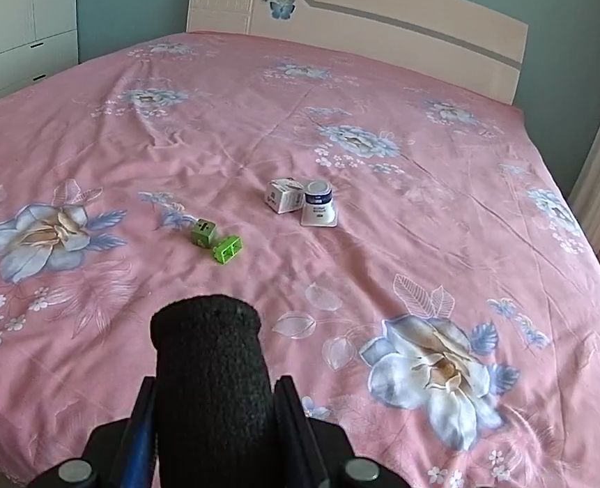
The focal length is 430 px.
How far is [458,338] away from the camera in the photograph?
57.3 cm

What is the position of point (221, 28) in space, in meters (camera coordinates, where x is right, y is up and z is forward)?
(-0.380, 1.206, 2.145)

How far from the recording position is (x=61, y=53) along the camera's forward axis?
91.28 inches

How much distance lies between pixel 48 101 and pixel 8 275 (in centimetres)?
82.5

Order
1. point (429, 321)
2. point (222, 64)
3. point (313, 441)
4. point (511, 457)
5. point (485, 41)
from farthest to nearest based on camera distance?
point (485, 41), point (222, 64), point (429, 321), point (511, 457), point (313, 441)

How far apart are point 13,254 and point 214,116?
684mm

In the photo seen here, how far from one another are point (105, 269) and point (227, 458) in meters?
0.52

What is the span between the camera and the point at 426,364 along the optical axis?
1.719 feet

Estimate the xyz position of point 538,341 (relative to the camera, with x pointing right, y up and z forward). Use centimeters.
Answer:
(39.7, -14.3, 60.9)

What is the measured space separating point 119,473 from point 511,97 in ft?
7.79

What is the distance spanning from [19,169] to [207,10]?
1.79 m

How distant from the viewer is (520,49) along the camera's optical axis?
183.5cm

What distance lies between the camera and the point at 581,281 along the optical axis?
788 mm

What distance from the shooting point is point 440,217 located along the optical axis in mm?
853

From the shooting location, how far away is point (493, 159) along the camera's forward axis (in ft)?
4.14

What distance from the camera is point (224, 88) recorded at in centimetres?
133.4

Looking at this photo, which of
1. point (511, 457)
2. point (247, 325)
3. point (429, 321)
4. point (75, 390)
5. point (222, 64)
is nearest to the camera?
point (247, 325)

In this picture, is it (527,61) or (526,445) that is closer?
(526,445)

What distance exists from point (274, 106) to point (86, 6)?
2043 millimetres

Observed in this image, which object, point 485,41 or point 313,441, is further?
point 485,41

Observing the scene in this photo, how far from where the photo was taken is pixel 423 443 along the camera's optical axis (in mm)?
431

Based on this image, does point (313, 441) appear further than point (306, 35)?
No

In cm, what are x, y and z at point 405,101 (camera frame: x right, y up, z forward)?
(43.0, 55.7, 158.6)
